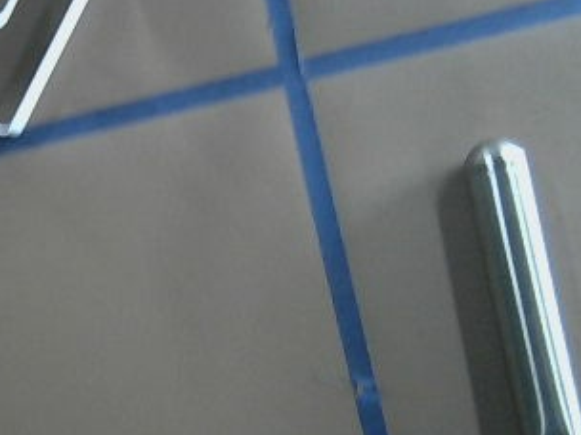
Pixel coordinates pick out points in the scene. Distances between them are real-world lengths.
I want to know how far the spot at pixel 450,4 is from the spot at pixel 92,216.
174 mm.

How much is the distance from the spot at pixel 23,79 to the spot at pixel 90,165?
48 mm.

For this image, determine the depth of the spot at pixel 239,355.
377 mm.

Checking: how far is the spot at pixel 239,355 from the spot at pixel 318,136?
98 mm.

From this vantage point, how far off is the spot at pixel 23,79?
374 mm.

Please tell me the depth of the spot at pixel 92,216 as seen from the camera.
376 mm.

